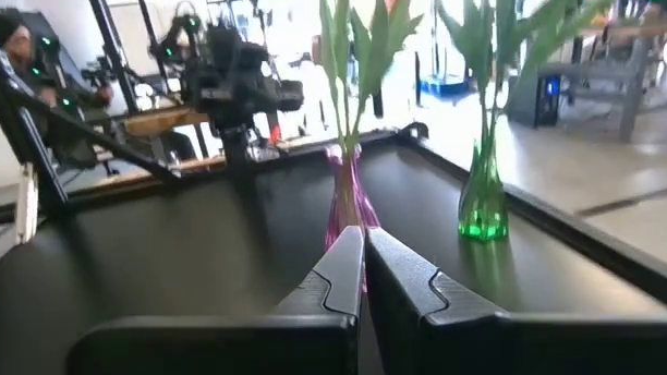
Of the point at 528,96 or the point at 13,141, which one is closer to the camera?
the point at 13,141

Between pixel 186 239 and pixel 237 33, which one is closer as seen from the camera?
pixel 186 239

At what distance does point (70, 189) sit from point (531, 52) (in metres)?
0.862

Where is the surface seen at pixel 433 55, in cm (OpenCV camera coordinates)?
(134.2, -178.2, 475.0)

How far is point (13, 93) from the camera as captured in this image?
23.63 inches

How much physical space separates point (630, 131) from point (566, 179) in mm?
993

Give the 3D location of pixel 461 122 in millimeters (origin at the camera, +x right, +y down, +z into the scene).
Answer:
(1306, -662, 3609)

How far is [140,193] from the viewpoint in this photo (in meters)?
0.725

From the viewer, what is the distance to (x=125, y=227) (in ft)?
1.978

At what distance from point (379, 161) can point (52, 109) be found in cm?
60.7

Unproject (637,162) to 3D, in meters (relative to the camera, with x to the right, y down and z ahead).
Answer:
(2.043, -0.165, 2.354)

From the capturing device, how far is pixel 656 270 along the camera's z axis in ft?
1.067

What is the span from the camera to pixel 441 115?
3.982 metres

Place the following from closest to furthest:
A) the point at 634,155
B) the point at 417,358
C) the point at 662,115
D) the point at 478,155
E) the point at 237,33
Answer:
the point at 417,358, the point at 478,155, the point at 237,33, the point at 634,155, the point at 662,115

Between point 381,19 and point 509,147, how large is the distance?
9.799ft

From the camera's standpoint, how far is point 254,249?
0.481 meters

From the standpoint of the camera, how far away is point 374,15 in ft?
1.008

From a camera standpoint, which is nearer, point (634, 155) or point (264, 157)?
point (264, 157)

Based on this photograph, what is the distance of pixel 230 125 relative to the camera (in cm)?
70.7

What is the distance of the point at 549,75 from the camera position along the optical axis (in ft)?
10.165

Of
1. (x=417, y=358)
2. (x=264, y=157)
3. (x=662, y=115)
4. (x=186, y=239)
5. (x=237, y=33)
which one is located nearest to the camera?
(x=417, y=358)

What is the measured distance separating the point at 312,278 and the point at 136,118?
1.859 metres

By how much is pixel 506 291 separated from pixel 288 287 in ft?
0.740
